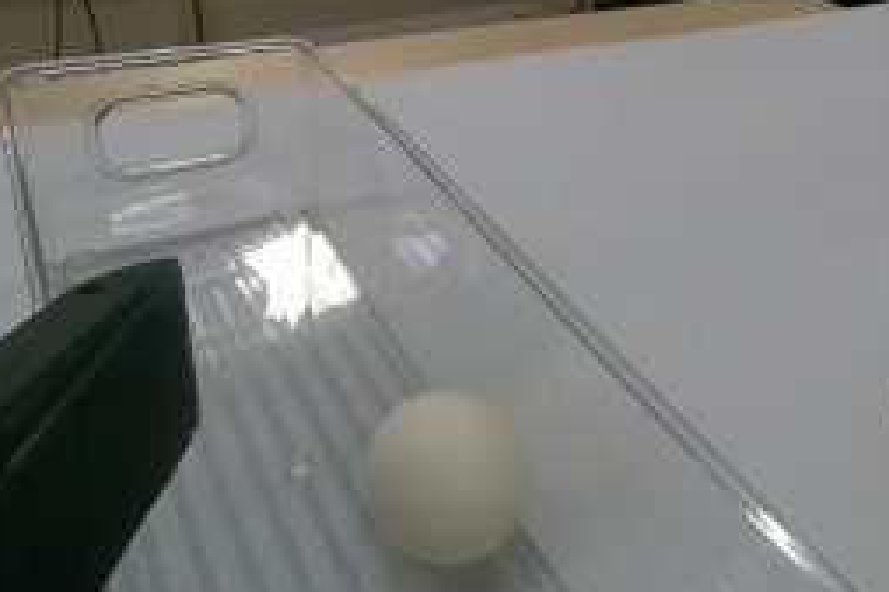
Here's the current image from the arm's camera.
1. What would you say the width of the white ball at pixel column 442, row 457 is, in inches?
Approximately 1.5 in.
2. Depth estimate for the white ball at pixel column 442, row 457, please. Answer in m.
About 0.173 m.
